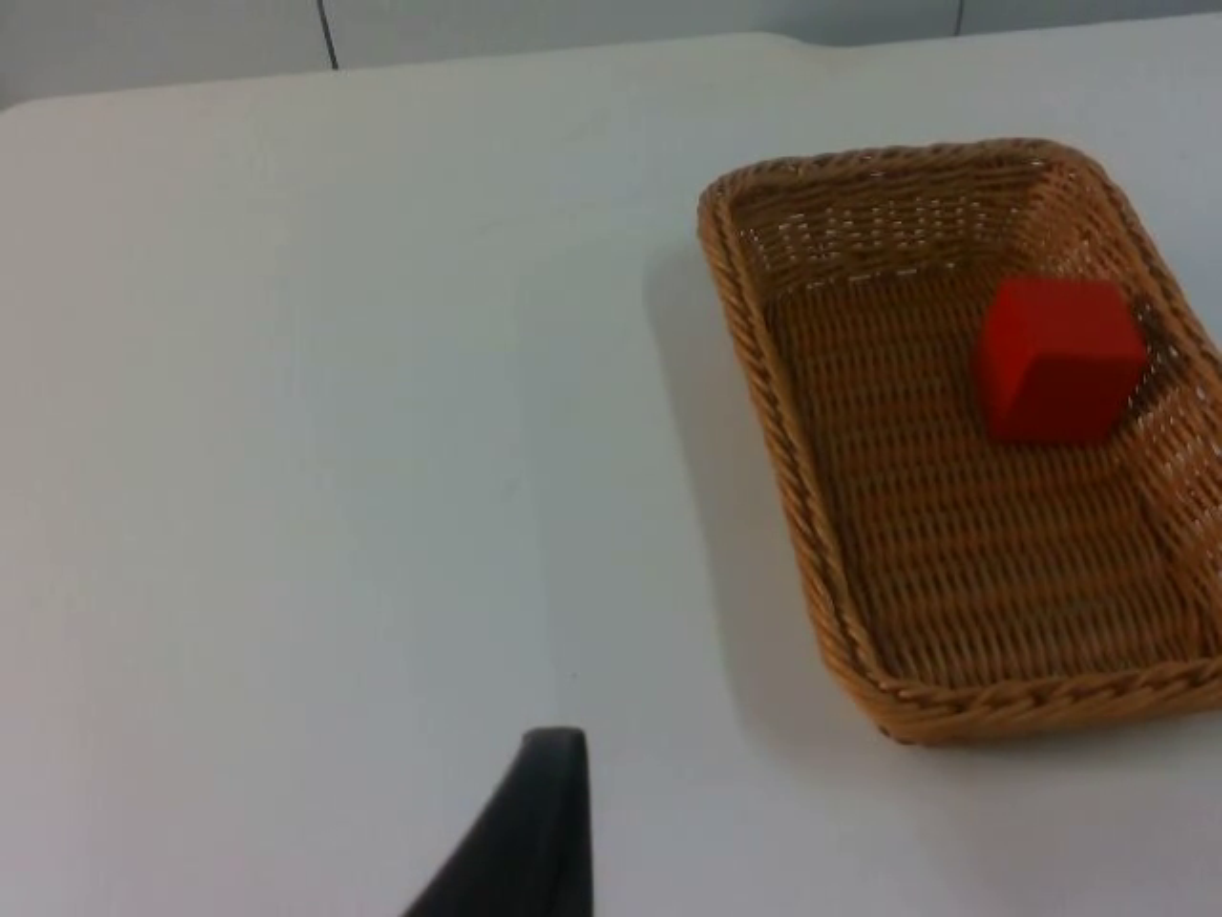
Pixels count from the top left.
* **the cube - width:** 7.2 centimeters
